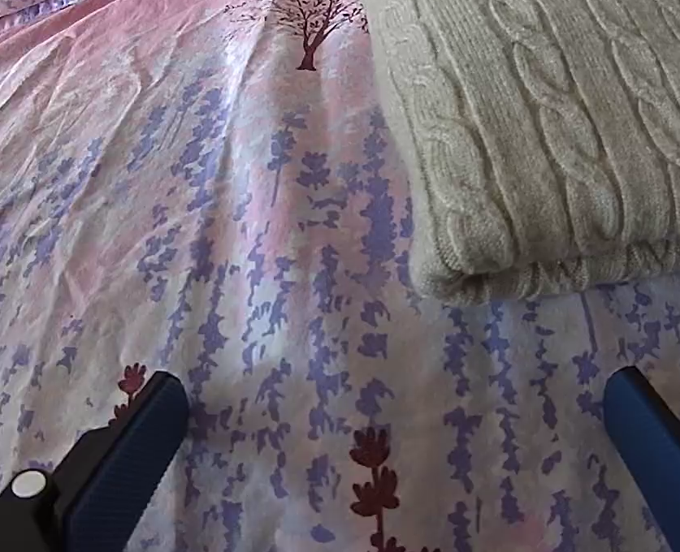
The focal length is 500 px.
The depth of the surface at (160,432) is 9.9 centimeters.
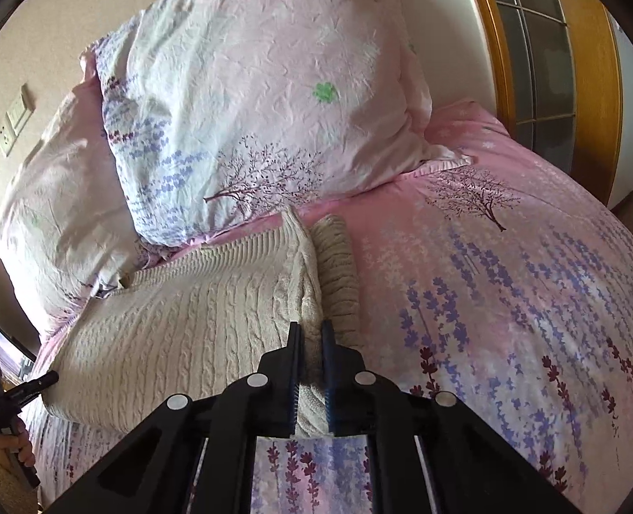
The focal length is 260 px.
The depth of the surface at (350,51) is 20.2 centimeters.
